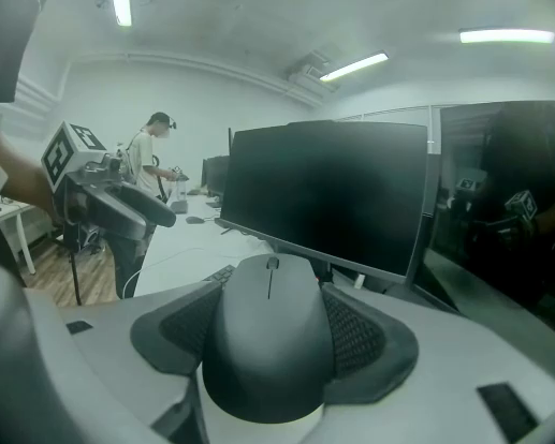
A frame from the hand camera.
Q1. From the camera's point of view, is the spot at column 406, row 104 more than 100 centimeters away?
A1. yes

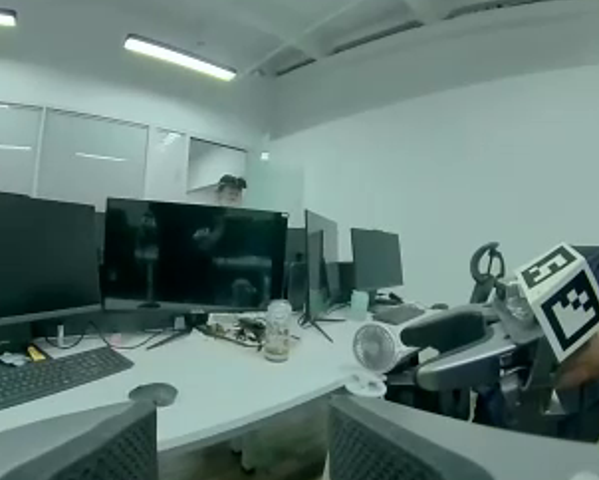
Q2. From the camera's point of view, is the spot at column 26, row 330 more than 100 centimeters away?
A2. no

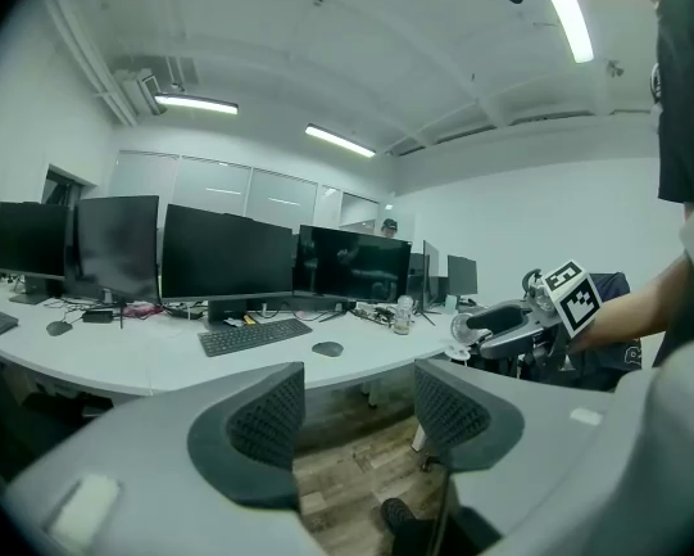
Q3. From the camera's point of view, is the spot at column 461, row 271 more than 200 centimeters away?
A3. no

